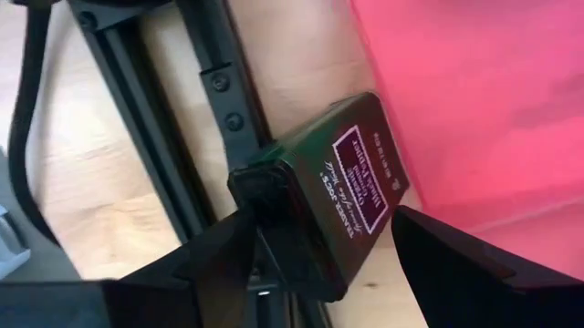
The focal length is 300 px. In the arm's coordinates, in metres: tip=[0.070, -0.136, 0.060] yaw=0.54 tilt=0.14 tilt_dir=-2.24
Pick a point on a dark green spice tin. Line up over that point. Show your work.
Dark green spice tin: at (342, 205)
Spot straight below the gripper: (321, 218)
Offset right in the picture ≈ 0.007 m
Offset up in the picture ≈ 0.003 m
Picture right, in the arm's axes = (cos(yaw), sin(yaw)) = (cos(0.54), sin(0.54)) = (0.858, 0.514)
Picture up, in the arm's axes = (-sin(yaw), cos(yaw)) = (-0.514, 0.858)
Move = offset right · picture right + offset up · picture up = 0.007 · (0.858, 0.514) + 0.003 · (-0.514, 0.858) = (0.004, 0.006) m
Goal = tip + move = (0.070, -0.136) + (0.004, 0.006) = (0.074, -0.130) m
Distance to move = √(0.004² + 0.006²) = 0.007 m
Already lined up (within 0.02 m)? 0.007 < 0.02, so yes
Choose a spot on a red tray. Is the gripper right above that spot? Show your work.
Red tray: at (474, 100)
Spot straight below the gripper: (321, 218)
Offset right in the picture ≈ 0.077 m
Offset up in the picture ≈ 0.031 m
Picture right, in the arm's axes = (cos(yaw), sin(yaw)) = (cos(0.54), sin(0.54)) = (0.858, 0.514)
Picture up, in the arm's axes = (-sin(yaw), cos(yaw)) = (-0.514, 0.858)
Move = offset right · picture right + offset up · picture up = 0.077 · (0.858, 0.514) + 0.031 · (-0.514, 0.858) = (0.050, 0.066) m
Goal = tip + move = (0.070, -0.136) + (0.050, 0.066) = (0.120, -0.070) m
Distance to move = √(0.050² + 0.066²) = 0.083 m
Lined up (within 0.02 m)? 0.083 ≥ 0.02, so no
